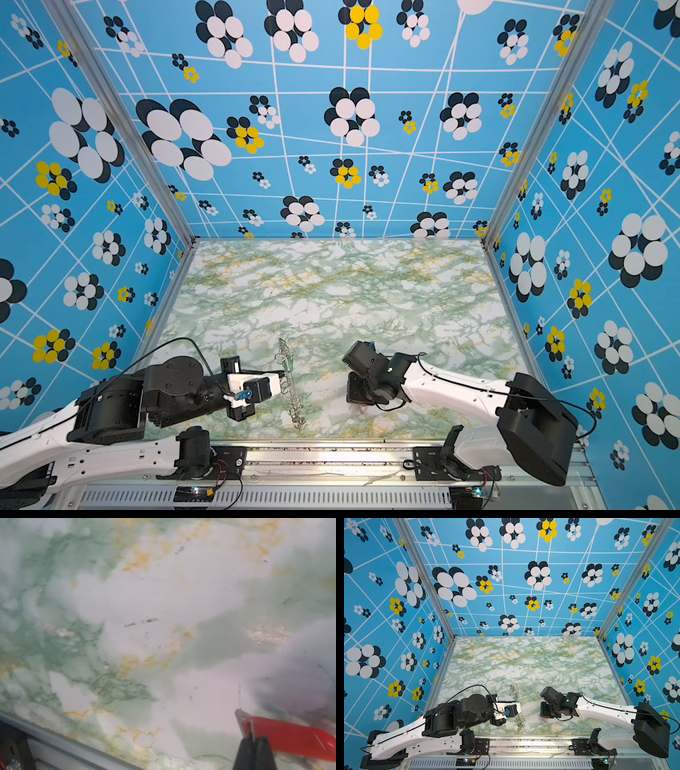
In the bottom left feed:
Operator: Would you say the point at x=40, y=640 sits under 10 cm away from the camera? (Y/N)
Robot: N
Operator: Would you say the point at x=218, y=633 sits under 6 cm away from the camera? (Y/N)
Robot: N
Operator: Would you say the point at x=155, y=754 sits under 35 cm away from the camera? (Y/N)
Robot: Y
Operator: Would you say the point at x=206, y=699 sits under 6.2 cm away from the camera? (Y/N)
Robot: N
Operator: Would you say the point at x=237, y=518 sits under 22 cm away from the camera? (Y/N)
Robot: Y
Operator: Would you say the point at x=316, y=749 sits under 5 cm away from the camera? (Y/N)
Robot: N
